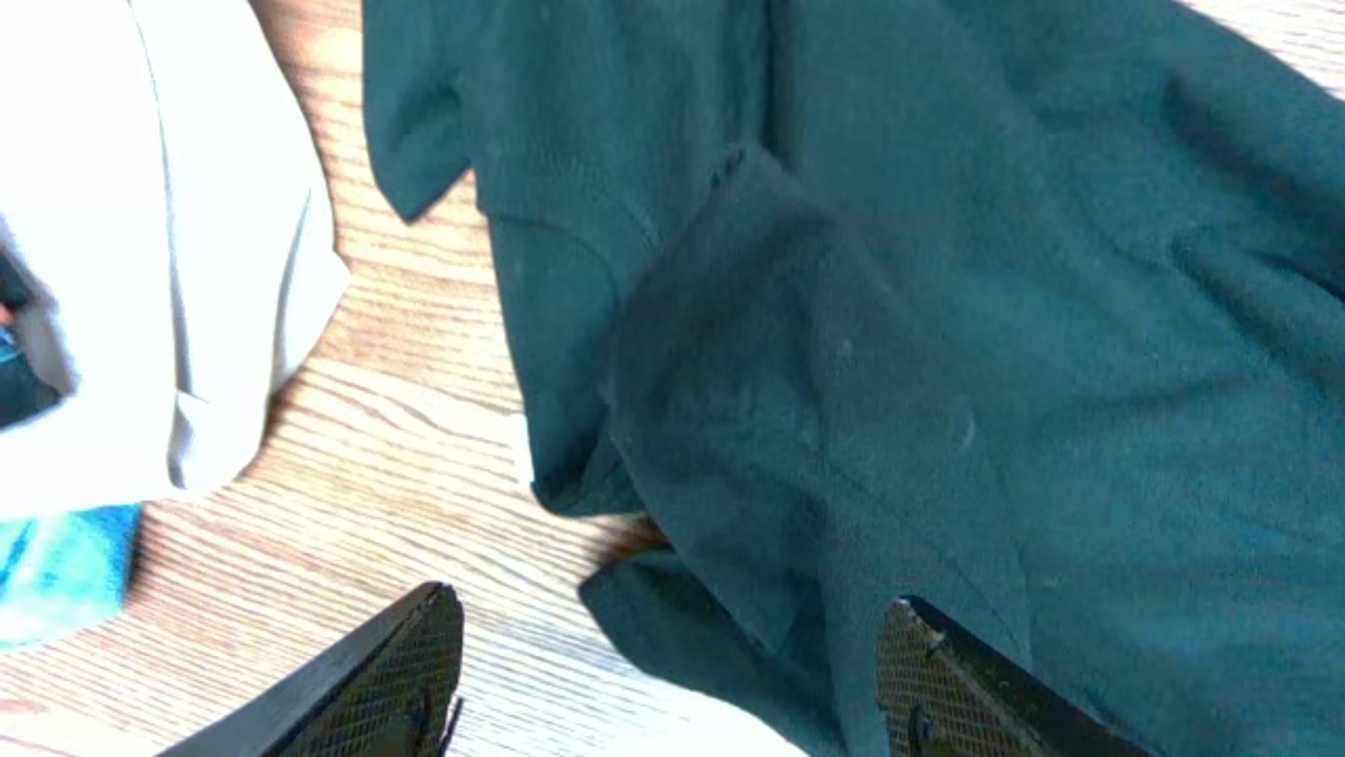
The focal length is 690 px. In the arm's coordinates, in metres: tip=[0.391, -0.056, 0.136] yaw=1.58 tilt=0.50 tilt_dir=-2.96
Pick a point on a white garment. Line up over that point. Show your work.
White garment: pixel (164, 207)
Going straight down, the gripper lands at: (706, 499)
Offset right in the picture ≈ -0.171 m
Offset up in the picture ≈ 0.090 m
Picture right, in the arm's axes = (cos(yaw), sin(yaw)) = (cos(1.58), sin(1.58)) = (-0.009, 1.000)
Picture up, in the arm's axes = (-sin(yaw), cos(yaw)) = (-1.000, -0.009)
Move = offset right · picture right + offset up · picture up = -0.171 · (-0.009, 1.000) + 0.090 · (-1.000, -0.009) = (-0.088, -0.172) m
Goal = tip + move = (0.391, -0.056) + (-0.088, -0.172) = (0.303, -0.228) m
Distance to move = √((-0.088)² + (-0.172)²) = 0.193 m
Already lined up (within 0.02 m)? 0.193 ≥ 0.02, so no
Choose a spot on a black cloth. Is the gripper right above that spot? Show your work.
Black cloth: pixel (927, 337)
Going straight down, the gripper lands at: (706, 499)
Offset right in the picture ≈ 0.071 m
Offset up in the picture ≈ 0.053 m
Picture right, in the arm's axes = (cos(yaw), sin(yaw)) = (cos(1.58), sin(1.58)) = (-0.009, 1.000)
Picture up, in the arm's axes = (-sin(yaw), cos(yaw)) = (-1.000, -0.009)
Move = offset right · picture right + offset up · picture up = 0.071 · (-0.009, 1.000) + 0.053 · (-1.000, -0.009) = (-0.054, 0.071) m
Goal = tip + move = (0.391, -0.056) + (-0.054, 0.071) = (0.337, 0.015) m
Distance to move = √((-0.054)² + 0.071²) = 0.089 m
Lined up (within 0.02 m)? 0.089 ≥ 0.02, so no
